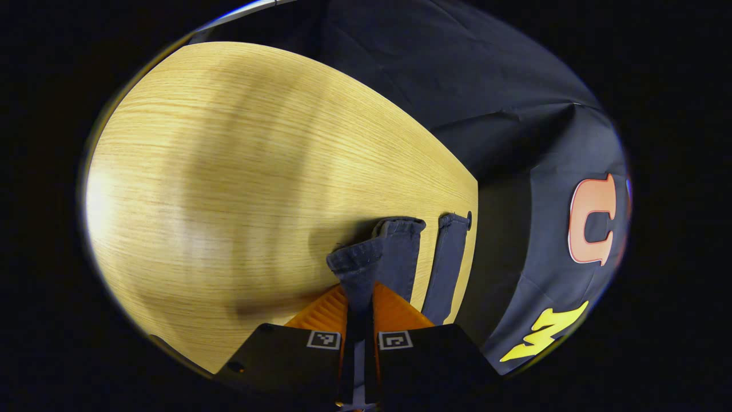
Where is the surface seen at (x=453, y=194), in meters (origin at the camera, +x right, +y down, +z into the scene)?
(0.171, -0.032, 0.321)

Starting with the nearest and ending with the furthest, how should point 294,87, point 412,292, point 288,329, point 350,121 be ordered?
point 288,329 < point 294,87 < point 350,121 < point 412,292

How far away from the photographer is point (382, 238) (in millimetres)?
148

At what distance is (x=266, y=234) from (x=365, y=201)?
3.33 inches

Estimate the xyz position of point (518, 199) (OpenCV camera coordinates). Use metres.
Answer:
(0.453, -0.030, 0.394)

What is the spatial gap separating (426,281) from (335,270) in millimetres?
180

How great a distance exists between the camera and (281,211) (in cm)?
10.2

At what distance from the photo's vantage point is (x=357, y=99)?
14.5 cm

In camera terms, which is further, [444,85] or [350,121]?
[444,85]

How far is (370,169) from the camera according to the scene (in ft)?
0.513

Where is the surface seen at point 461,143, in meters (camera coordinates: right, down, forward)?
(0.341, -0.259, 0.539)

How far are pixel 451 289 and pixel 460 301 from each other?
279mm

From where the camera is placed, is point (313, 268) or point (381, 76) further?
point (381, 76)

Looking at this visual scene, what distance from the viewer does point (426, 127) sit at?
53.8cm

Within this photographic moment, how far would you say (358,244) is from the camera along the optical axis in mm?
127

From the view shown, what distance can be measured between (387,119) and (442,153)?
163 mm

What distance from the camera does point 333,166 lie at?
0.128 m

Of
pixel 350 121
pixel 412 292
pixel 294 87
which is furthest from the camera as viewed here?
pixel 412 292

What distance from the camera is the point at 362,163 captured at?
150 millimetres

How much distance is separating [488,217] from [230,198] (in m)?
0.620

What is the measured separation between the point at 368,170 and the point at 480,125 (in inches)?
21.89

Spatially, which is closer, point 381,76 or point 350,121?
point 350,121

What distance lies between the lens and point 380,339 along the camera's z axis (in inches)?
2.41
